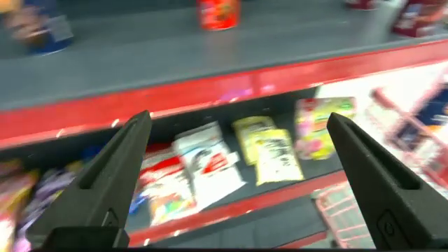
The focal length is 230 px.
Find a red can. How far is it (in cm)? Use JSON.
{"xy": [218, 10], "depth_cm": 40.5}
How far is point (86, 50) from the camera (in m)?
0.387
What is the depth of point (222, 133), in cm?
79.9
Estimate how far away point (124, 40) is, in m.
0.409
